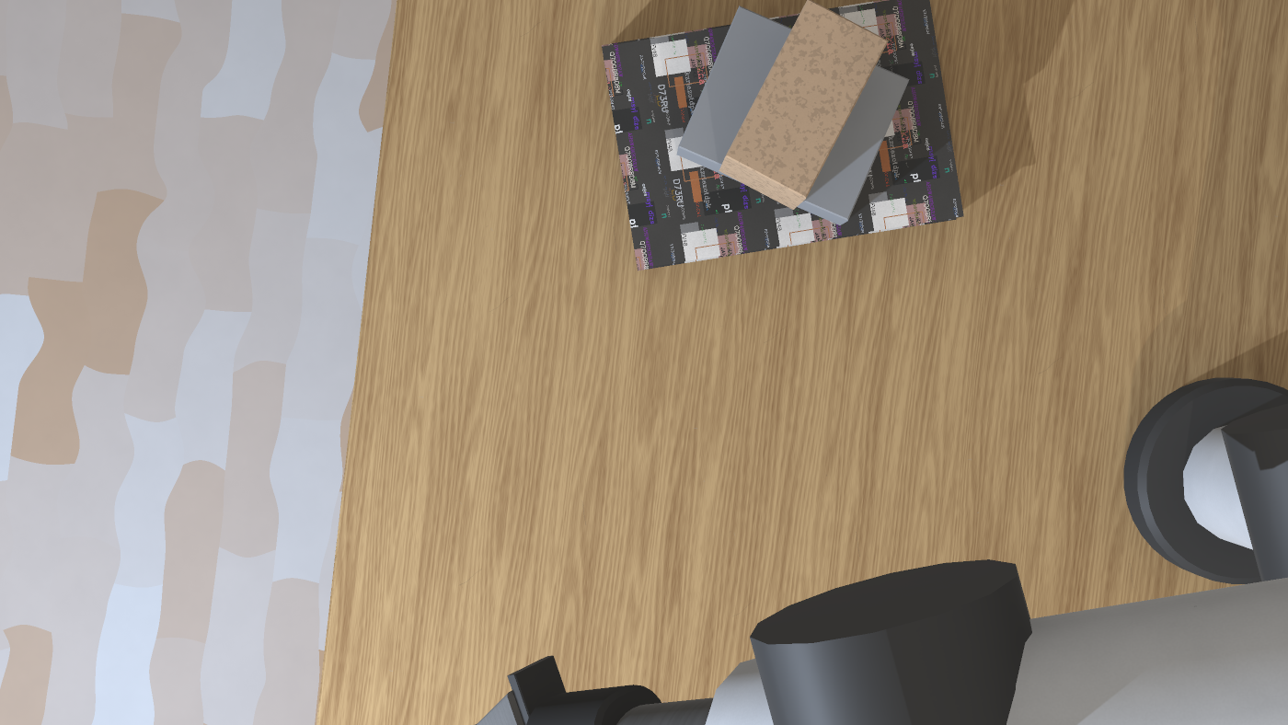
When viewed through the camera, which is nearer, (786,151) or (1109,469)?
(786,151)

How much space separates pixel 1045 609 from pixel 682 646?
8.62 inches

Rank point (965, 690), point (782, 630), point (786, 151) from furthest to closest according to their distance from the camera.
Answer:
point (786, 151) > point (782, 630) > point (965, 690)

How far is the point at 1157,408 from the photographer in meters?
0.940

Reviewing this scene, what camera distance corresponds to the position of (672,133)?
3.049 feet

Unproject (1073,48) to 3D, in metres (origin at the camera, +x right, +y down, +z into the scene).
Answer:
(0.256, -0.188, 0.952)

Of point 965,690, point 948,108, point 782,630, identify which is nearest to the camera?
point 965,690

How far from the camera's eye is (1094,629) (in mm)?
500

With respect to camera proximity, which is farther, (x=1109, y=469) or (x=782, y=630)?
(x=1109, y=469)

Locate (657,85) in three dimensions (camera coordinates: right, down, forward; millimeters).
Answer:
(8, -162, 929)

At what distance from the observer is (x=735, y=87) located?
0.891 metres

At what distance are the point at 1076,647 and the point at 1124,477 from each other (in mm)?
478

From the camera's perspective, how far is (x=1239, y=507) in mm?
835

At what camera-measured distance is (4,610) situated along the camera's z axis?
1.658 meters

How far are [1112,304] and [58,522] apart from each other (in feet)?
3.776

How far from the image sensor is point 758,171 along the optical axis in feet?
2.692

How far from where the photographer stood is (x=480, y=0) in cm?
95.2

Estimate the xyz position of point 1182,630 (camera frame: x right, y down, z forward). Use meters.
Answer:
(0.165, 0.082, 0.489)

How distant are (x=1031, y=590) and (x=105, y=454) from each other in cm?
105.8

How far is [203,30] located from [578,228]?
0.854 m

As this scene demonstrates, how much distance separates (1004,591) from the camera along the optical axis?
0.500m

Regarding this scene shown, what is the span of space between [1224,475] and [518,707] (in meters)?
0.420
